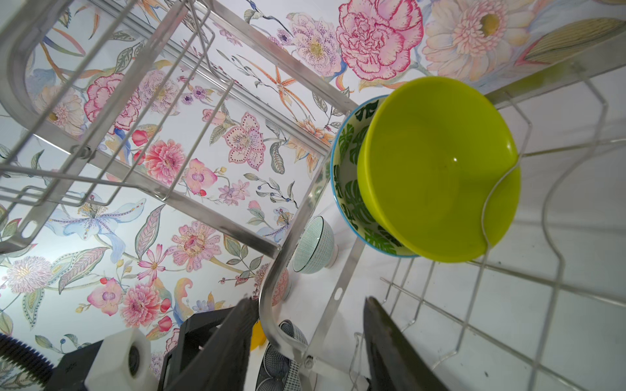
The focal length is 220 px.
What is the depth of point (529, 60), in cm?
24.5
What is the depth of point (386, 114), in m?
0.145
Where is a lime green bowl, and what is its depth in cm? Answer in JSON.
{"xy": [437, 169], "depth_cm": 17.1}
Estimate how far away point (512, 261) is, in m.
0.172
